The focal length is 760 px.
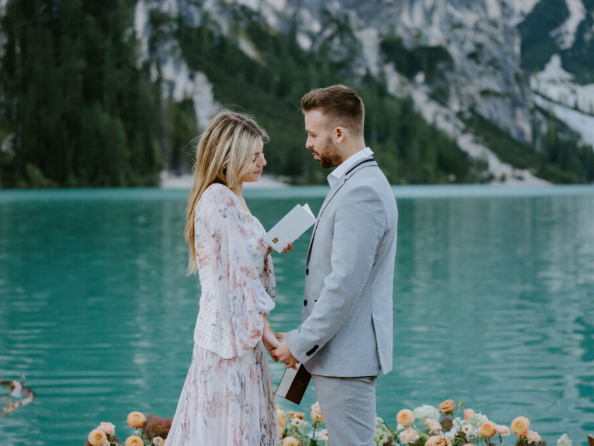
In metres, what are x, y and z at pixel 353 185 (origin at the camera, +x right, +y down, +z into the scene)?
(0.27, -0.18, 3.59)

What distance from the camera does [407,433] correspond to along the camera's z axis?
4456 millimetres

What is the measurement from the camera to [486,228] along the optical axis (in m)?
36.6

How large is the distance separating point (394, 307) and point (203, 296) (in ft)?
38.4

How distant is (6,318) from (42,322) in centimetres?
85

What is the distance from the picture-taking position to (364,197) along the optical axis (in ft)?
11.7

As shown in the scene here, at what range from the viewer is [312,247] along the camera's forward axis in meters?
3.77

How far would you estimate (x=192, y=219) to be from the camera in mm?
3867

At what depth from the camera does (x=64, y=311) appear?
15.0 metres

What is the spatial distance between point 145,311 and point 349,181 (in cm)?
1185

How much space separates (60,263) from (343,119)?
67.5 ft

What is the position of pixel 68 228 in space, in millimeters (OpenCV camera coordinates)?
(-10888, 280, 36136)

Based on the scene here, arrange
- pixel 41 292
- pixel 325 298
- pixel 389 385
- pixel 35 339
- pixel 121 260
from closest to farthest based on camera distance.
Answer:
1. pixel 325 298
2. pixel 389 385
3. pixel 35 339
4. pixel 41 292
5. pixel 121 260

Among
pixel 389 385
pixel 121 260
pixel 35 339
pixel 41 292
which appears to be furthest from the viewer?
pixel 121 260

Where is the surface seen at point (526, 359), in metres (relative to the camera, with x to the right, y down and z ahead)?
(3.26, 1.94, 10.80)

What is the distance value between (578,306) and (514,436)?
956 cm

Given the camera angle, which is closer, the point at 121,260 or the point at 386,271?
the point at 386,271

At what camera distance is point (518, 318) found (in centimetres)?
1430

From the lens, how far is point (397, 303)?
1578 cm

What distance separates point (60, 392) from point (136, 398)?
1.00 metres

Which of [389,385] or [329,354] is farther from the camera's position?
[389,385]

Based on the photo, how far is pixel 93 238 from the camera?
1227 inches

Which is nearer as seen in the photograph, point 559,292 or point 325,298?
point 325,298
